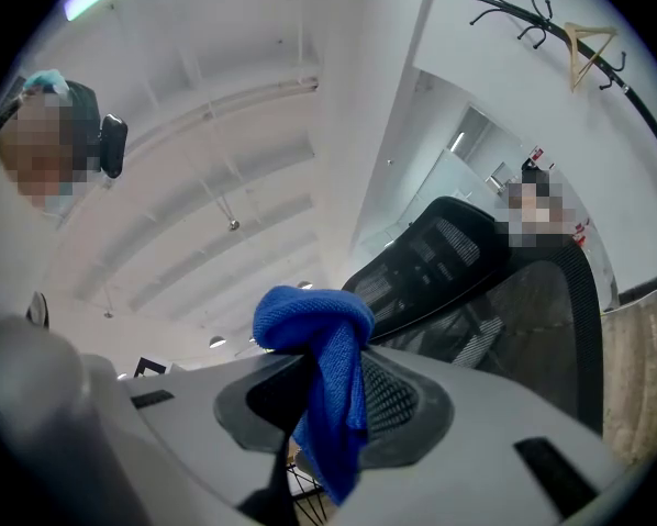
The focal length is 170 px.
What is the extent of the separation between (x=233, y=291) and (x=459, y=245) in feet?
18.431

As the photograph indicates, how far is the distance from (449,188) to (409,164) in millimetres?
986

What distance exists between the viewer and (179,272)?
123.43 inches

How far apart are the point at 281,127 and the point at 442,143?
2731 mm

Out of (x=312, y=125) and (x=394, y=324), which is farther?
(x=312, y=125)

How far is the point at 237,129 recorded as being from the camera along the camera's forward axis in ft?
5.771

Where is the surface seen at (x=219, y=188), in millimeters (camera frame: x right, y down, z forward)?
(-1774, -1210, 2309)

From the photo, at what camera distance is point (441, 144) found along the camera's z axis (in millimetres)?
2254

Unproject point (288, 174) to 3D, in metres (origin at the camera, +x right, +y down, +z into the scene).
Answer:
(-0.751, -1.651, 2.846)

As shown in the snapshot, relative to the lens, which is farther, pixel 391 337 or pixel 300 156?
pixel 300 156

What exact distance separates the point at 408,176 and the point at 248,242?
12.923ft

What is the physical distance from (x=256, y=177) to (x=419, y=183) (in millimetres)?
3318

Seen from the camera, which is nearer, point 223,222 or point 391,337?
point 391,337

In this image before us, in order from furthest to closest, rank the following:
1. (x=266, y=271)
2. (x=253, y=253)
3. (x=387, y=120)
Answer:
(x=266, y=271) → (x=253, y=253) → (x=387, y=120)

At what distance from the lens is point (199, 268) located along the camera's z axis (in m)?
3.399

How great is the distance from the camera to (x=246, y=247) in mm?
3830

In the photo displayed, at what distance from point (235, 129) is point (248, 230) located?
2125mm

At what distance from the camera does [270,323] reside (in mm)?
76

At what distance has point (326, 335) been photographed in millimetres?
84

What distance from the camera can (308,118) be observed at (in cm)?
216.5

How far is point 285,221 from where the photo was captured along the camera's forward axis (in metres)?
3.850

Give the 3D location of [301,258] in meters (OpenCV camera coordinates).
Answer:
(-0.893, -0.147, 5.478)

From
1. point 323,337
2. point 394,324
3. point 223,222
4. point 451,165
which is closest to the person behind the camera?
point 323,337
